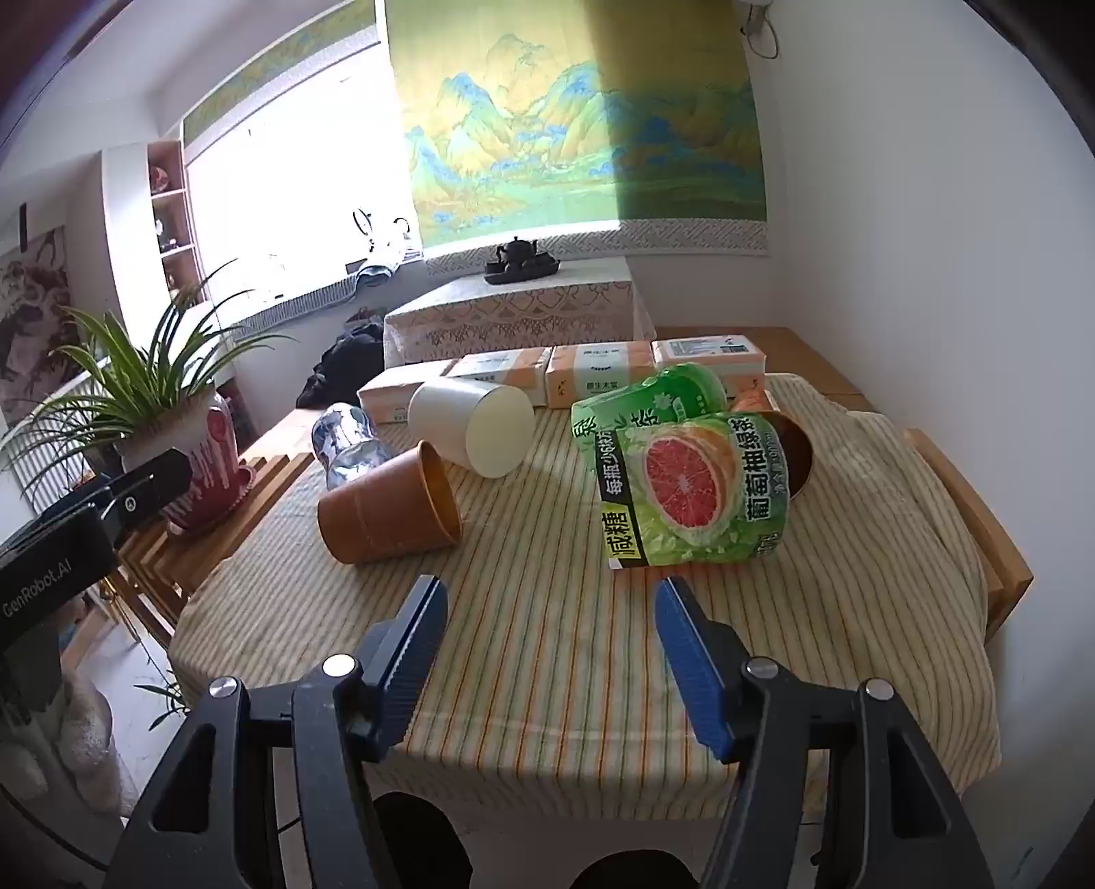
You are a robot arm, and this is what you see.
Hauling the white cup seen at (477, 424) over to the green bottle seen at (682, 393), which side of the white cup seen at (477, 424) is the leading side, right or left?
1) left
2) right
2
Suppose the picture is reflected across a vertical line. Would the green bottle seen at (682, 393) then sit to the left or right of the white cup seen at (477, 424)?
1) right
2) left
2
